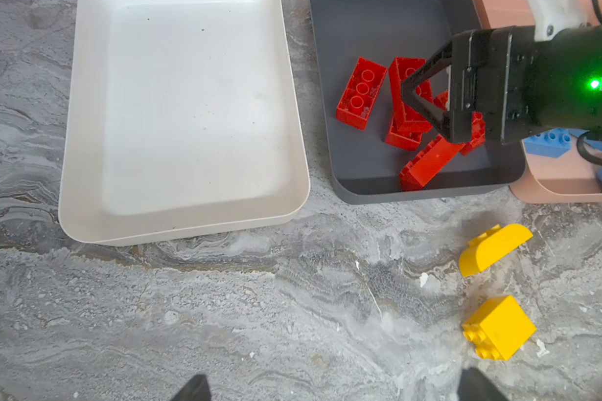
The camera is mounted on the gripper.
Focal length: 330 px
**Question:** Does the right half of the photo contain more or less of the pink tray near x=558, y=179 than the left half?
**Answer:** More

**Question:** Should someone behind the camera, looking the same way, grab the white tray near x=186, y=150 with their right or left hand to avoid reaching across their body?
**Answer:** Left

